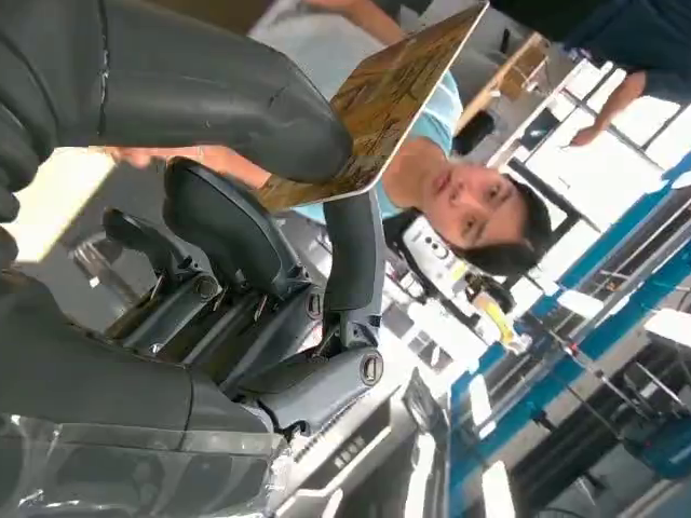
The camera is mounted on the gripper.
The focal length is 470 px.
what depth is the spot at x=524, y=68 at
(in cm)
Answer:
The spot at x=524, y=68 appears at a camera distance of 247.0 centimeters.
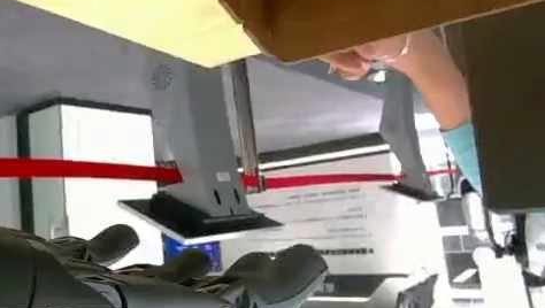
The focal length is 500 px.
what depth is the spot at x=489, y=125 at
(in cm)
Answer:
The spot at x=489, y=125 appears at a camera distance of 32.4 centimeters.
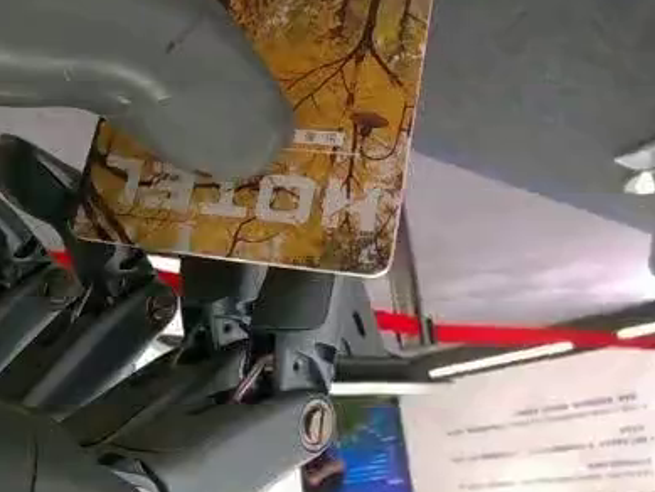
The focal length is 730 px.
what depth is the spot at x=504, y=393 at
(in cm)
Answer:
The spot at x=504, y=393 appears at a camera distance of 769.6 centimeters.
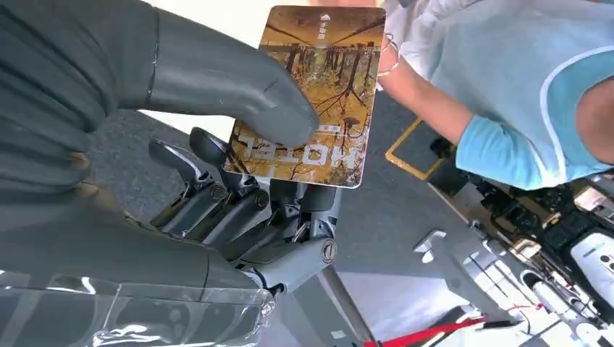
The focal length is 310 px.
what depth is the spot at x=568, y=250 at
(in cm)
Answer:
The spot at x=568, y=250 appears at a camera distance of 149.6 centimeters.
